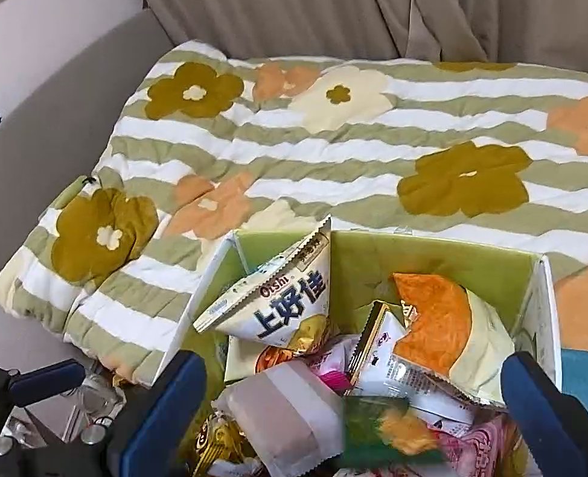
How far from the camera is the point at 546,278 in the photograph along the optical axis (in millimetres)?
197

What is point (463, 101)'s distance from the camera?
2.699ft

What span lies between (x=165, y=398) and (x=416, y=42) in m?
1.22

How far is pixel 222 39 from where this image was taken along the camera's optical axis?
1276 mm

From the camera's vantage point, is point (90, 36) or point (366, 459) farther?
point (90, 36)

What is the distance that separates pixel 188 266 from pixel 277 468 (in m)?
0.59

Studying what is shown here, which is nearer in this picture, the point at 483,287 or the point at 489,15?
the point at 483,287

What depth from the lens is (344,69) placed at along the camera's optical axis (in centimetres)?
99.3

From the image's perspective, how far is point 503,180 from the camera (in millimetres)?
623

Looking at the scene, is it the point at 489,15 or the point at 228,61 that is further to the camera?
the point at 228,61

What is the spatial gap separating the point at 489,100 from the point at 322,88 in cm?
44.4

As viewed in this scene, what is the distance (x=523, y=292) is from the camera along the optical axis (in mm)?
232

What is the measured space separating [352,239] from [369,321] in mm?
65

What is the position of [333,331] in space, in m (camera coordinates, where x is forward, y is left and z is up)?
(0.294, -0.031, -0.075)

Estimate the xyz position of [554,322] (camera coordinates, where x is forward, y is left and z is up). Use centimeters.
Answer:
(17.8, -15.4, -5.0)

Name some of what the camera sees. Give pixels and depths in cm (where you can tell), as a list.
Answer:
- frosted brown packet (287, 416): 20.8 cm
- green cracker packet (389, 432)
- green-striped flower quilt (471, 142): 71.3 cm

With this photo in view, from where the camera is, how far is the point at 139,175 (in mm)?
887

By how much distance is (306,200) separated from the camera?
2.508 ft
